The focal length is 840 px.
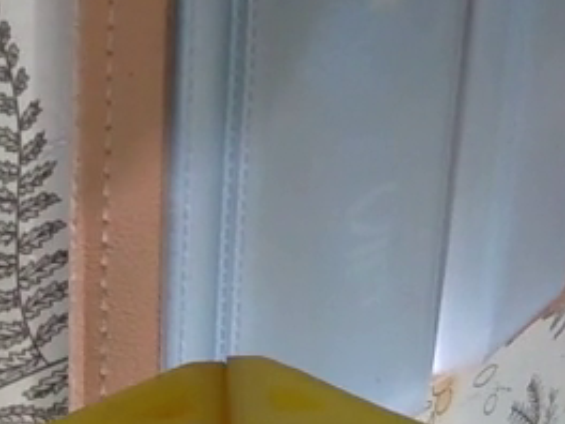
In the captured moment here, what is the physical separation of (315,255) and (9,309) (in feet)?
0.153

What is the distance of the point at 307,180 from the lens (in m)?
0.121

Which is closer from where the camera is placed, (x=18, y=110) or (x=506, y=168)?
(x=18, y=110)

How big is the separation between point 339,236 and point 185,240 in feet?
0.101

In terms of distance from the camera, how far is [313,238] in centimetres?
12.6

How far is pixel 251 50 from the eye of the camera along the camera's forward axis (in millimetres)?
104

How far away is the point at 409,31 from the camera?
13.0 centimetres

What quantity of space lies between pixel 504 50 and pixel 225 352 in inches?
3.17

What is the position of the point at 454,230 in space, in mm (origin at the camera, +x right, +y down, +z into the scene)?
(32, 3, 160)

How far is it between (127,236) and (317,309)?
0.129ft

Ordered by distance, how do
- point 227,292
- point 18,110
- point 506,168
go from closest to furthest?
1. point 18,110
2. point 227,292
3. point 506,168

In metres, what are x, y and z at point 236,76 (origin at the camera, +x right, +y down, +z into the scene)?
(-0.006, -0.017, 0.105)

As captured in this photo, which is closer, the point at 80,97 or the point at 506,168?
the point at 80,97

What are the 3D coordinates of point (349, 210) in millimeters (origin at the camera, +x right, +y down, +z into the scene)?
(10, 0, 131)

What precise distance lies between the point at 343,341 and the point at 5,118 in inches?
2.74

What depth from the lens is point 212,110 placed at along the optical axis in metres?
0.104

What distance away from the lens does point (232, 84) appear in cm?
10.5

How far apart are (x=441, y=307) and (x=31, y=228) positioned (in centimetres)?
8.8

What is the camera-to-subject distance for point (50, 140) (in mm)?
98

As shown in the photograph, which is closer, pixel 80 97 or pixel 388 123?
pixel 80 97

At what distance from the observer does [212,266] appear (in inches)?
4.43

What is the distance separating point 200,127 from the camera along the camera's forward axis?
0.340ft

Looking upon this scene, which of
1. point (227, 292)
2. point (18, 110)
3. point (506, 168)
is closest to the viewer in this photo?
point (18, 110)
